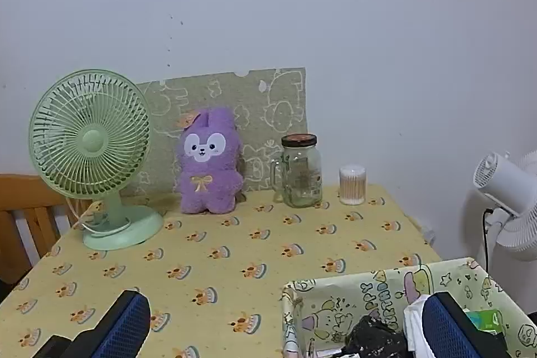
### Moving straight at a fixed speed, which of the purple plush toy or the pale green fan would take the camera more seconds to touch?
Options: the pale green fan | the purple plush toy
the purple plush toy

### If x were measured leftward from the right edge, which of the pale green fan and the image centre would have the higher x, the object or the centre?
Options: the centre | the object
the object

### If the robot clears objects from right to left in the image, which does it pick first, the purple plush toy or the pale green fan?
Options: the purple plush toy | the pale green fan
the purple plush toy

